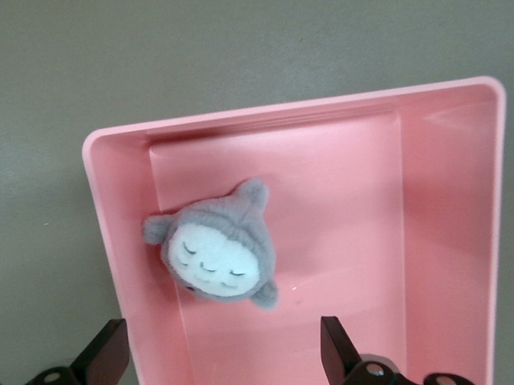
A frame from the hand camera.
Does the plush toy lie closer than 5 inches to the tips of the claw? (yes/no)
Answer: Yes
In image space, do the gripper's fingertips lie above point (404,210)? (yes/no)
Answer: No
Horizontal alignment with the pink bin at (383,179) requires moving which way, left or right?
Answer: right
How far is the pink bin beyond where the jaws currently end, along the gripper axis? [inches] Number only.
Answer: 5.2
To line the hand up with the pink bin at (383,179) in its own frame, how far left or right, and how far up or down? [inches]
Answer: right 5.3, up 2.6
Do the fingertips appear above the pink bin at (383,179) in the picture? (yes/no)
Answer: No
